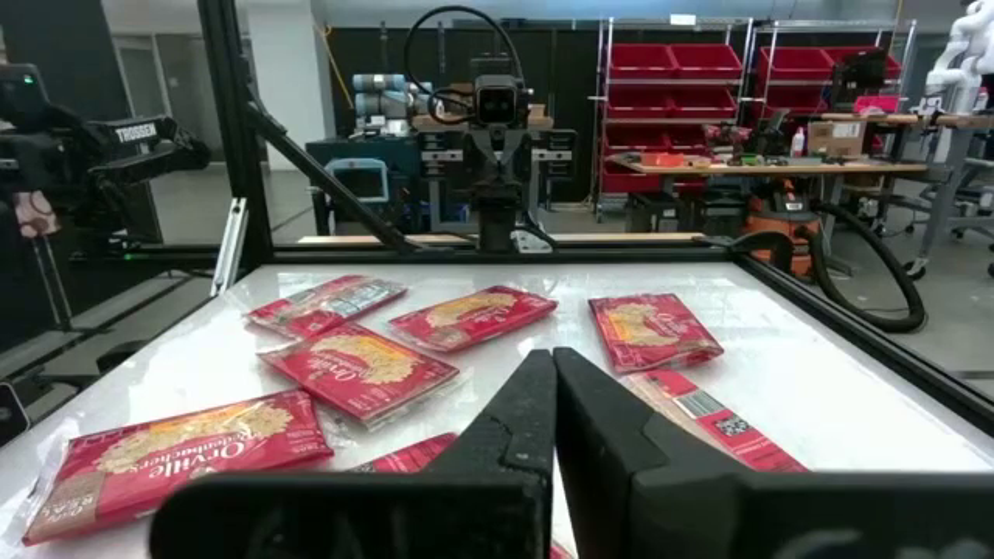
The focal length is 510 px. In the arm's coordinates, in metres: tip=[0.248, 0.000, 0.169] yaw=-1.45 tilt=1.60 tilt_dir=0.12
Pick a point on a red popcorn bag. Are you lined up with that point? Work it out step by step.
Red popcorn bag: pixel (460, 323)
Spot straight below the gripper: below the picture
Error right in the picture ≈ -0.051 m
Error up in the picture ≈ 0.378 m
Picture right, in the arm's axes = (cos(yaw), sin(yaw)) = (cos(-1.45), sin(-1.45)) = (0.121, -0.993)
Picture up, in the arm's axes = (-sin(yaw), cos(yaw)) = (0.993, 0.121)
Move = error right × picture right + error up × picture up = -0.051 × (0.121, -0.993) + 0.378 × (0.993, 0.121) = (0.369, 0.096) m
Target = tip + move = (0.248, 0.000) + (0.369, 0.096) = (0.617, 0.096) m
Distance to move = √(0.369² + 0.096²) = 0.381 m
Lined up (within 0.02 m)? 0.381 ≥ 0.02, so no
